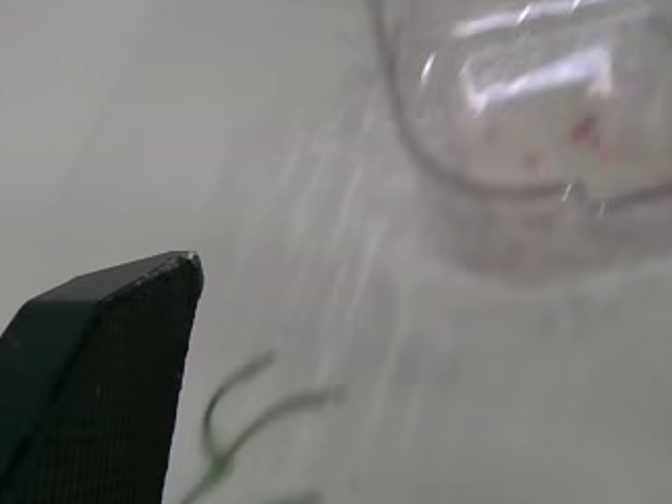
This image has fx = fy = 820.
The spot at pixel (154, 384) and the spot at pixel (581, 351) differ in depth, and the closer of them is the spot at pixel (154, 384).
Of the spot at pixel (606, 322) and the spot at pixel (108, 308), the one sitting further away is the spot at pixel (606, 322).
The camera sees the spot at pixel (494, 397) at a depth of 26.2 centimeters.
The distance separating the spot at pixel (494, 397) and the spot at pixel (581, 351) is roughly 3.2 centimeters.
